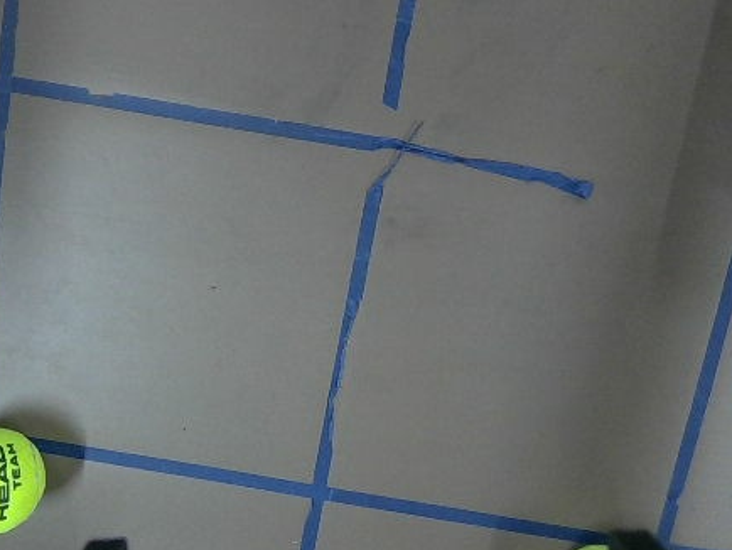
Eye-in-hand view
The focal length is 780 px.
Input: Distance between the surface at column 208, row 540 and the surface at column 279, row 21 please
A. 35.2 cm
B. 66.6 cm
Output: A
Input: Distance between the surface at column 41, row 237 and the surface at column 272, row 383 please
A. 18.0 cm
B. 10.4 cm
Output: A
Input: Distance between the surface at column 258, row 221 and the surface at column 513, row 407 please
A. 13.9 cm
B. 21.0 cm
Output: B
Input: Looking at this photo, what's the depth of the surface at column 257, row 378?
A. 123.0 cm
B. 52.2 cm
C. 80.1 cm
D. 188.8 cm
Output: B
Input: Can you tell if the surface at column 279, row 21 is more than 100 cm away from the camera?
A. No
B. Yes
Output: A
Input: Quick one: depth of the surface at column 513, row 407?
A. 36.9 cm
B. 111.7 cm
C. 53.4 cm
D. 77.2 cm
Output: C
